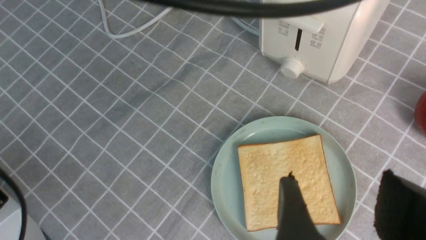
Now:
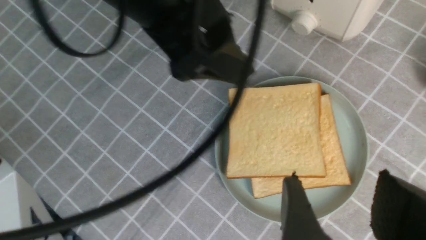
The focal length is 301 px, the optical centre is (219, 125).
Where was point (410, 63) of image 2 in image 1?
[392, 103]
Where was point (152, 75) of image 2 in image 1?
[154, 115]
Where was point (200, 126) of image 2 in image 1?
[199, 162]
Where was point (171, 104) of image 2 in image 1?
[171, 142]
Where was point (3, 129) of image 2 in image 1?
[10, 167]
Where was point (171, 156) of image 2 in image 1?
[172, 192]
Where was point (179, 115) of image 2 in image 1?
[180, 152]
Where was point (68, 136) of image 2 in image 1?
[73, 173]
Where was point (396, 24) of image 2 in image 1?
[377, 67]
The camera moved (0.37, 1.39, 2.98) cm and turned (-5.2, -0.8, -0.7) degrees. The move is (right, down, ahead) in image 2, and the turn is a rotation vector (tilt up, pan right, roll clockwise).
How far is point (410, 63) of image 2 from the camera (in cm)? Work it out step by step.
Match in image 1: (392, 103)
Lens distortion: small
Without the rotation = (392, 103) rotated by (5.2, 0.8, 0.7) degrees = (400, 77)
Shift in y = 77 - 63 = 14 px
Pixels from centre = 77 - 125 = -48 px
Depth = (focal length × move down - pixels from centre × move ahead) / shift = (301 × 1.39 - (-48) × 2.98) / 14 = (418.39 - (-143.04)) / 14 = 561.43 / 14 = 40.1 cm
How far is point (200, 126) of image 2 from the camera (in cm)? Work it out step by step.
Match in image 1: (199, 162)
Lens distortion: small
Without the rotation = (199, 162) rotated by (5.2, 0.8, 0.7) degrees = (203, 134)
Shift in y = 134 - 126 = 8 px, too small to triangulate
Estimated depth ≈ 42.7 cm
